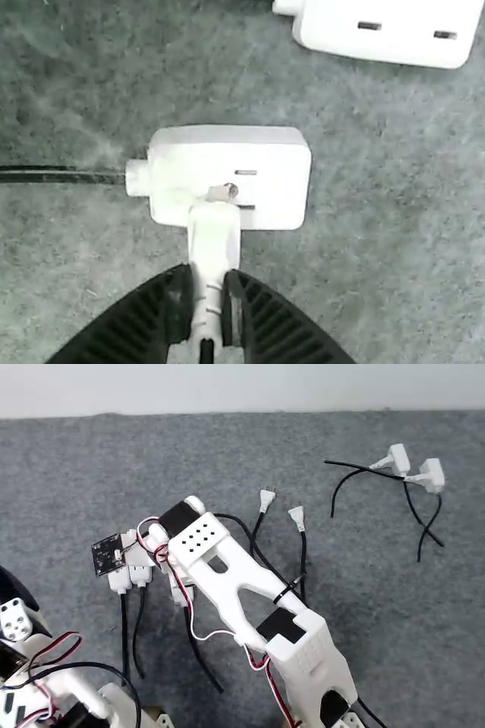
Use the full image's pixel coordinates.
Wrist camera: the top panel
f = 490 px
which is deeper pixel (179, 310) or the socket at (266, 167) socket at (266, 167)
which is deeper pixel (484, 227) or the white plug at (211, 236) pixel (484, 227)
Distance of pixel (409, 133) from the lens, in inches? 6.7
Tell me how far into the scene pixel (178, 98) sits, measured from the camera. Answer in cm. 15.7
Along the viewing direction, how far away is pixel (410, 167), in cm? 17.4
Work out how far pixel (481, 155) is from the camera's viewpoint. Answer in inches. 6.9
